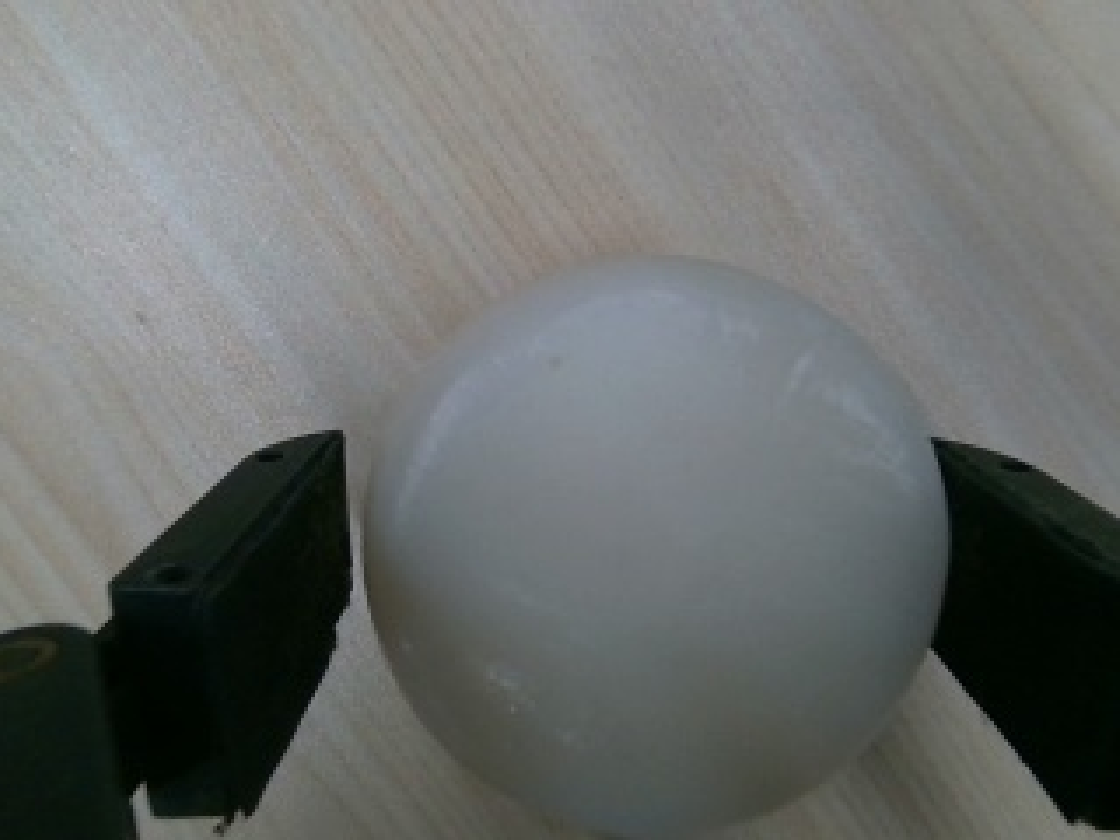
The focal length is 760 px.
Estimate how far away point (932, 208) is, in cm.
10.9
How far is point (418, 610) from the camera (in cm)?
7.8
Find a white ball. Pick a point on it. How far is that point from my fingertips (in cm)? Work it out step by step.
Where the fingertips would meet: pixel (611, 464), depth ≈ 11.2 cm
White ball: pixel (659, 533), depth ≈ 7.4 cm
Forward = object depth - fingertip depth = 7.4 - 11.2 = -3.8 cm
Right of the fingertips ≈ 0.2 cm
Down from the fingertips ≈ 0.5 cm
Straight-line distance = √(forward² + right² + down²) = √((-3.8)² + 0.2² + 0.5²) = 3.8 cm
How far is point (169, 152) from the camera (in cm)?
10.8
